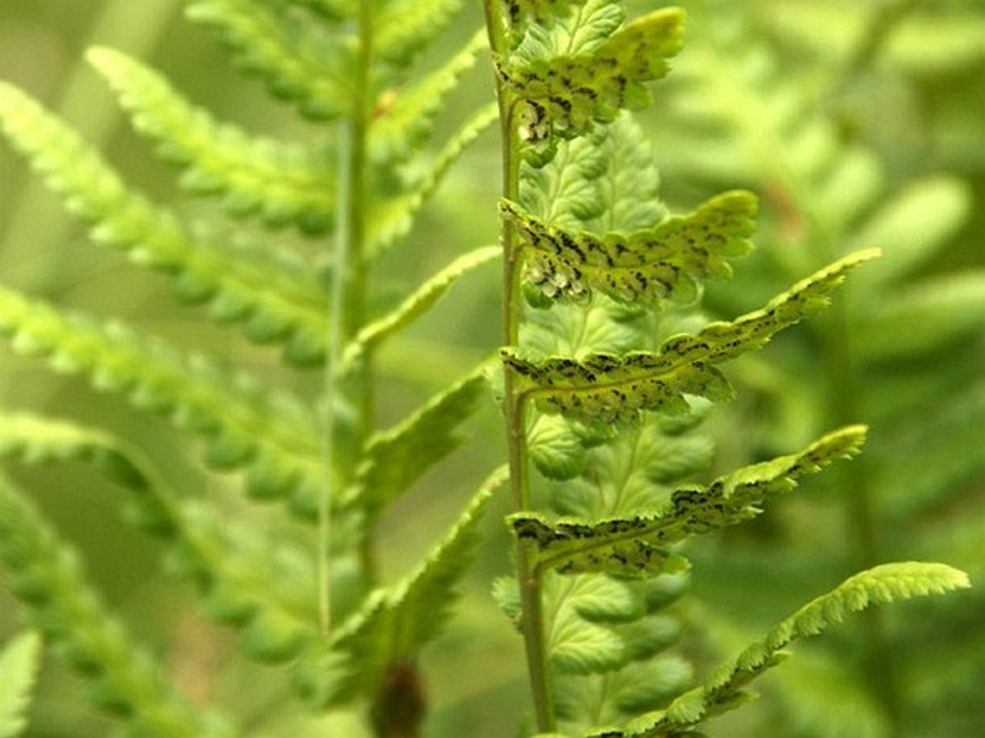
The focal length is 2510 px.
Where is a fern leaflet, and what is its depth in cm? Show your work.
Pixel: (676, 515)
Edges: (535, 564), (863, 438)
Size in pixels = sqrt((863 - 535)**2 + (564 - 438)**2) = 351 px
Real size ~ 4.6 cm
Distance = focal length * real size / size in pixels = 2510 * 4.6 / 351 = 32.9 cm
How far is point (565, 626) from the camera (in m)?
0.359
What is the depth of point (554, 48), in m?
0.315
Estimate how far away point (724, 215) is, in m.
0.299
